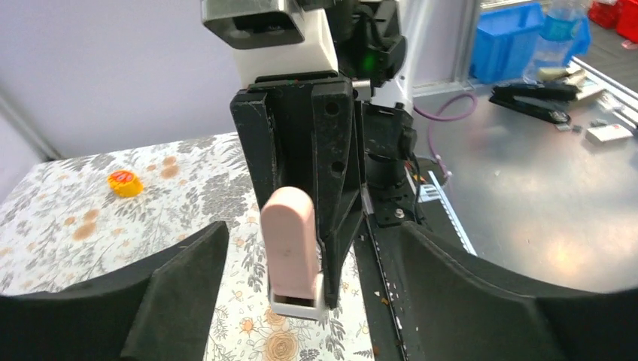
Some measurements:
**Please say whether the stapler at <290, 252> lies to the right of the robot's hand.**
nope

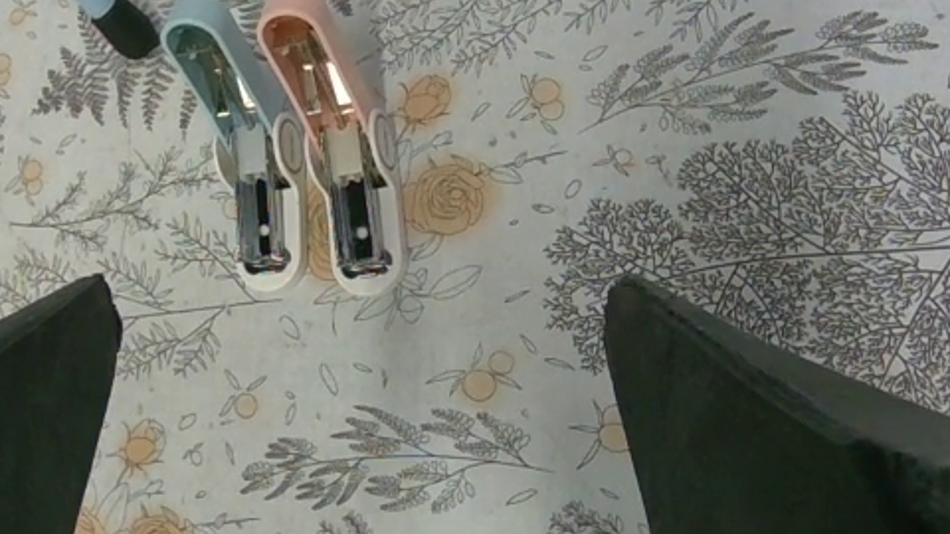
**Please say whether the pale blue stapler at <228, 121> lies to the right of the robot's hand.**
nope

